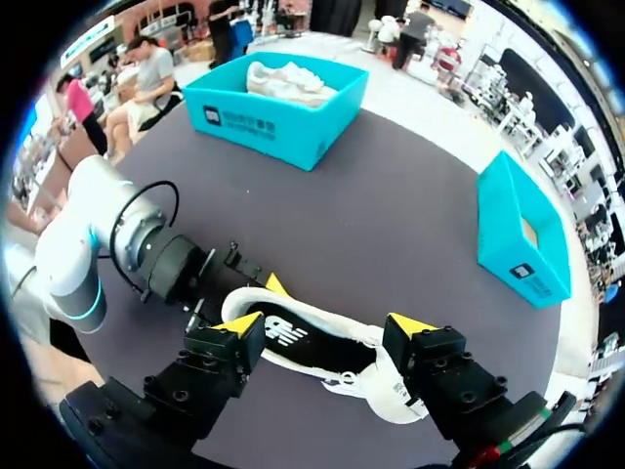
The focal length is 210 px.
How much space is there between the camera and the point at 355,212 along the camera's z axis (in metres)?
0.368

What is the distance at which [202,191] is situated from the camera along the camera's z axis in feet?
1.130

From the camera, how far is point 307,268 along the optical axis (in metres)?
0.317

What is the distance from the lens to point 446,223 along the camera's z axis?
1.288ft

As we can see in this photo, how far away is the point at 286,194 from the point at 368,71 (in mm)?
389

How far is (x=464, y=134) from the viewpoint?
2.198 meters

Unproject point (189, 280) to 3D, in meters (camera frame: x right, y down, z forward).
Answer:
(-0.154, 0.046, 0.193)

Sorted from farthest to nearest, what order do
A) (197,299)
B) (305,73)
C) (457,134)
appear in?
(457,134), (305,73), (197,299)

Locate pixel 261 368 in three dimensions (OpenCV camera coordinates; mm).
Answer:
(-94, 186, 246)

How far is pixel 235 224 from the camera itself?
32.8 cm

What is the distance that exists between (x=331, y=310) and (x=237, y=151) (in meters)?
0.375

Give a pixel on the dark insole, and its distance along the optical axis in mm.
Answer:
[312, 349], 228 mm

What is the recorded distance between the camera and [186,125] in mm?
424

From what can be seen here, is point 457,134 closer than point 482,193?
No

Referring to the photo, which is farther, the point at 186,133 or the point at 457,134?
the point at 457,134

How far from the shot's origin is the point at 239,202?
13.61 inches

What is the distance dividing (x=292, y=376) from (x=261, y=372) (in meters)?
0.046

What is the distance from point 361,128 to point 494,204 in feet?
1.269
